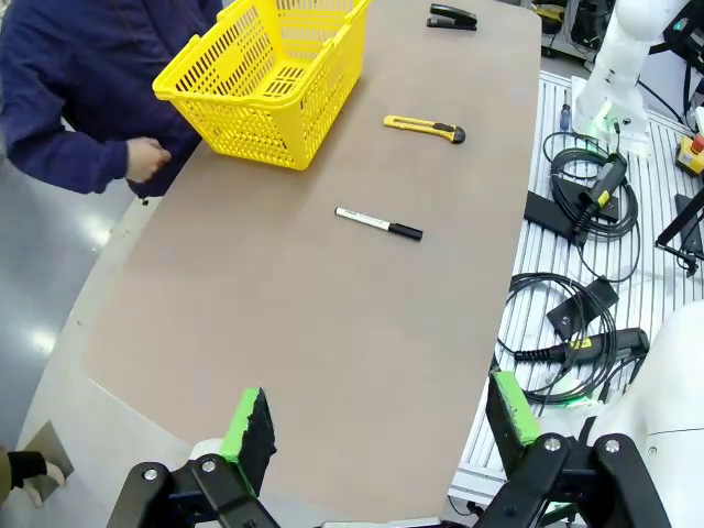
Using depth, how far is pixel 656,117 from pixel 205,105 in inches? 44.4 inches
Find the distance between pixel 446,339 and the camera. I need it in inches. 19.8 inches
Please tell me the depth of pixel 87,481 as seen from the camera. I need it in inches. 49.8 inches
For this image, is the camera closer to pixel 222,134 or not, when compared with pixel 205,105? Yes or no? No
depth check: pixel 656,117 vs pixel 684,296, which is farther Pixel 656,117
